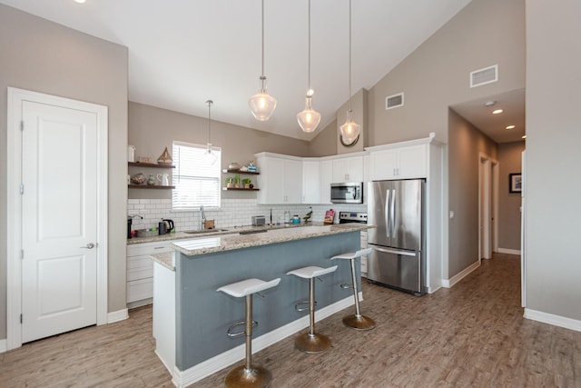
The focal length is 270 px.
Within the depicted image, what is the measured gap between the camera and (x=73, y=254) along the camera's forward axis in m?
3.00

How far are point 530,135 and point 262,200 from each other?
4.25 m

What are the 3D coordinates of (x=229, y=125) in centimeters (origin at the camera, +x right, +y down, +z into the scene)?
(-122, -135, 538)

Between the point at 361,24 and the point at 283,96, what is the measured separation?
5.66 ft

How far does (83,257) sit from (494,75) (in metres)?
5.93

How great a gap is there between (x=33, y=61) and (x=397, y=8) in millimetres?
4567

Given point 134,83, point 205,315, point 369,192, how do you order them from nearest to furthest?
point 205,315 → point 134,83 → point 369,192

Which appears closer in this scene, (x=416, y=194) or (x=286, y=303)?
(x=286, y=303)

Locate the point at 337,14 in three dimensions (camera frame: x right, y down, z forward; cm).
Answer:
(66, -254, 385)

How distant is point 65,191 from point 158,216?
5.00 ft

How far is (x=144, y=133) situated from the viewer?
4.32 meters

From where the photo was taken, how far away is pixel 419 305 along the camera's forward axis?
3705mm

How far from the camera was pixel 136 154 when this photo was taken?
13.8 feet

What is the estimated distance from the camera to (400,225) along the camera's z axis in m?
4.26

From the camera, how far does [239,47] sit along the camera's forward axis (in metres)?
3.80

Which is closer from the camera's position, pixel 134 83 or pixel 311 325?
pixel 311 325

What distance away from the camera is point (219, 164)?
17.1 ft

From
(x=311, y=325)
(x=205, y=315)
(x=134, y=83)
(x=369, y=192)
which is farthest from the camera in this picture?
(x=369, y=192)

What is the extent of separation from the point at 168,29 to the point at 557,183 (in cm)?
491

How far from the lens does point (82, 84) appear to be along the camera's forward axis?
3.06m

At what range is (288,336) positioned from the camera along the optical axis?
285 centimetres

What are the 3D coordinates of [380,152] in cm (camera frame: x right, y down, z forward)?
(153, -71, 459)

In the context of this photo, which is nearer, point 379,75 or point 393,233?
point 393,233
